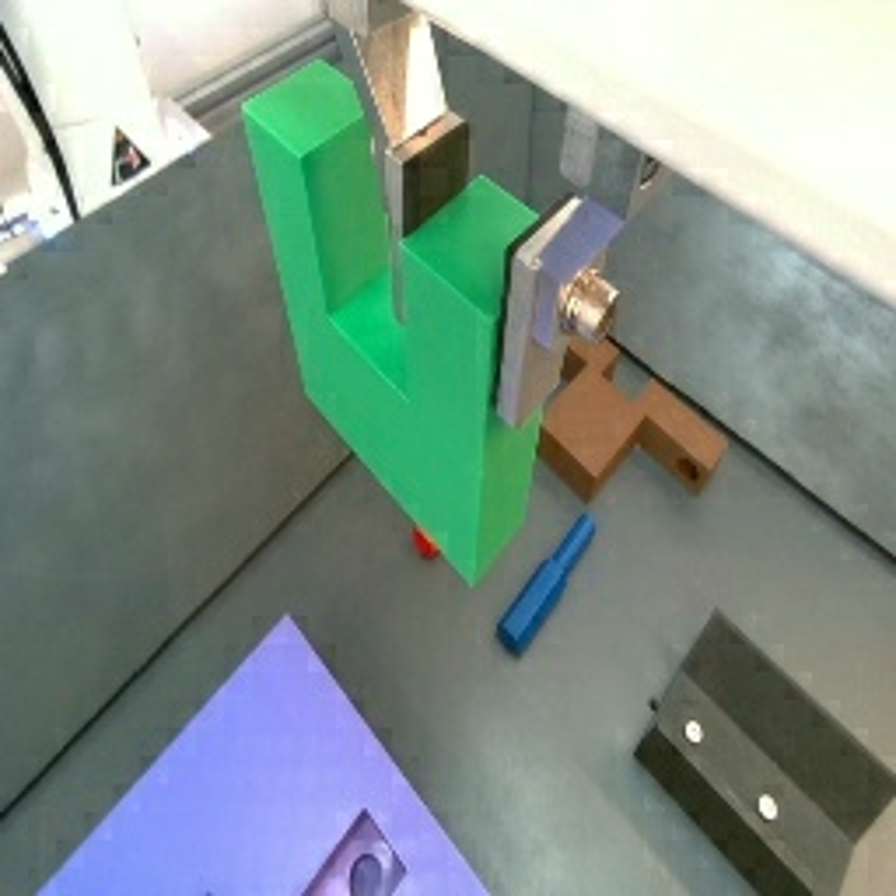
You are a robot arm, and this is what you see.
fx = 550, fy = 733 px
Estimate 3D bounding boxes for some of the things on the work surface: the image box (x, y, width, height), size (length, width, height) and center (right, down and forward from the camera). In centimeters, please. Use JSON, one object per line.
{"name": "brown plastic block", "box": [637, 382, 91, 112], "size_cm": [7.2, 3.5, 2.8], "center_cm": [18.9, -0.4, 46.1]}

